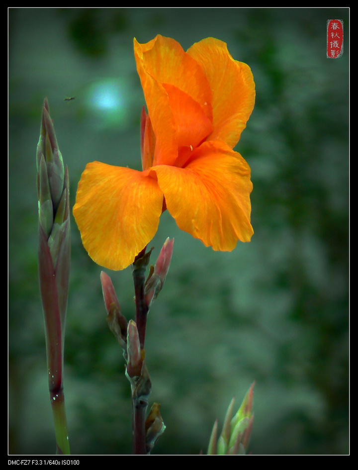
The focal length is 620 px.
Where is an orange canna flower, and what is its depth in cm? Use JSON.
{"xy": [175, 156], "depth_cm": 28.8}
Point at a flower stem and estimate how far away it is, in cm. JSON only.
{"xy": [143, 378], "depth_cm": 28.5}
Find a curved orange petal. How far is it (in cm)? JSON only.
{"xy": [162, 74], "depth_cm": 29.5}
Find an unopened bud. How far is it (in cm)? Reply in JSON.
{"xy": [113, 311], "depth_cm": 29.3}
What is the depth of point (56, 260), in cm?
28.0
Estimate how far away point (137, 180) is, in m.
0.276
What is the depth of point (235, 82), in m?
0.300
